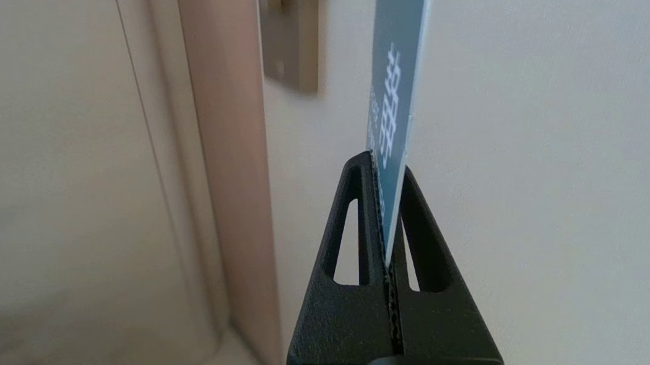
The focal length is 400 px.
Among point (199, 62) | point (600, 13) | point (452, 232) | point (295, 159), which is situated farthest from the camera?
point (199, 62)

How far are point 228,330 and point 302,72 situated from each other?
3.009 feet

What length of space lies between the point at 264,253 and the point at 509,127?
586 millimetres

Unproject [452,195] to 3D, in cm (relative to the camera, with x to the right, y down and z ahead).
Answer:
(10.0, 1.0, 30.4)

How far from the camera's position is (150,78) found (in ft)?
2.272

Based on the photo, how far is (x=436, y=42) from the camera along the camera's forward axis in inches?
10.58

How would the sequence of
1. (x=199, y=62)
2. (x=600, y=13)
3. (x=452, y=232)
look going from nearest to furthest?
1. (x=600, y=13)
2. (x=452, y=232)
3. (x=199, y=62)

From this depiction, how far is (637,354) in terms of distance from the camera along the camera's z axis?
0.234m

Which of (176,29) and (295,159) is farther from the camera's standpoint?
(176,29)

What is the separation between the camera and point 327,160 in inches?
16.74

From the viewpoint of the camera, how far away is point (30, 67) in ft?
1.900

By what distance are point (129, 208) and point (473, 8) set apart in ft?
2.357

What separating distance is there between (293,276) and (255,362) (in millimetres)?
552

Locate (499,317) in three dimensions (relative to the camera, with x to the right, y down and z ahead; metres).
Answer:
(0.140, 0.108, 0.310)

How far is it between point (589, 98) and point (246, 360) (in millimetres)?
1038

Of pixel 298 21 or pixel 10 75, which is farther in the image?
pixel 10 75

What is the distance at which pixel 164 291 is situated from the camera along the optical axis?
89.2 cm

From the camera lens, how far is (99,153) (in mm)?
694

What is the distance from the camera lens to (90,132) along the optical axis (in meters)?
0.672

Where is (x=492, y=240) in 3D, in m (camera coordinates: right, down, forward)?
(0.125, 0.043, 0.289)

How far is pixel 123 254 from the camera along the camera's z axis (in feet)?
2.604

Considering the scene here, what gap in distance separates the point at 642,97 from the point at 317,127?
0.283 m

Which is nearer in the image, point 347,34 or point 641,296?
point 641,296
